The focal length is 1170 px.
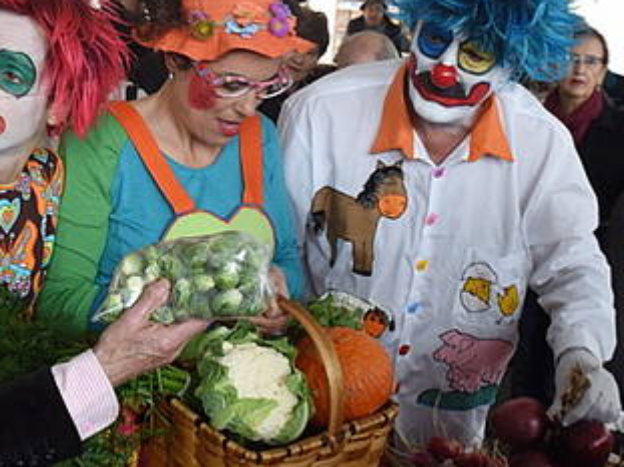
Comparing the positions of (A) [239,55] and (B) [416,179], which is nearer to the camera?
(A) [239,55]

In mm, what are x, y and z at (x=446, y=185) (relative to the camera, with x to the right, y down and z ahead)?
(337, -119, 3004)

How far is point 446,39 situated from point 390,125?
27 centimetres

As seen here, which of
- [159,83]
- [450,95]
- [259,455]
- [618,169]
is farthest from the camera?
[159,83]

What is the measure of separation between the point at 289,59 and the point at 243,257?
2.08 ft

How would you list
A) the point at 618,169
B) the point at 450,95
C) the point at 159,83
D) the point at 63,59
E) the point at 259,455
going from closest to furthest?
the point at 259,455 → the point at 63,59 → the point at 450,95 → the point at 618,169 → the point at 159,83

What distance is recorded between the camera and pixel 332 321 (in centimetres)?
237

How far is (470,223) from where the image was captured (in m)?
3.01

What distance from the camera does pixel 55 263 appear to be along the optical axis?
237 cm

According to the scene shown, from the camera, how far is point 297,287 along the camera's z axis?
2.69 metres

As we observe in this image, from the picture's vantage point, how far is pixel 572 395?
256cm

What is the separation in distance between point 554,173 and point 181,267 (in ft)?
4.27

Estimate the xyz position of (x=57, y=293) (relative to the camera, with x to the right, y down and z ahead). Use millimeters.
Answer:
(-513, 121, 2336)

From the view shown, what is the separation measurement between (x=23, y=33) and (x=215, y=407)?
85cm

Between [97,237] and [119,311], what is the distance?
1.26ft

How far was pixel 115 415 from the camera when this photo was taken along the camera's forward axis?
180 cm

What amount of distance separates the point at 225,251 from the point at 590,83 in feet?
11.1

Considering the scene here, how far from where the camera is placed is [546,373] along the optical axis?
16.8 ft

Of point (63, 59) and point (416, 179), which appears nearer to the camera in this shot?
point (63, 59)

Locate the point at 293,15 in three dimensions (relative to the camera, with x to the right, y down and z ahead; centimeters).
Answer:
(-4, -48, 261)

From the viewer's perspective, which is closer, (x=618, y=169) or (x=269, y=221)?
(x=269, y=221)

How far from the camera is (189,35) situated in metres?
2.50

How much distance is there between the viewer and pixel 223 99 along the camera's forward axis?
249 cm
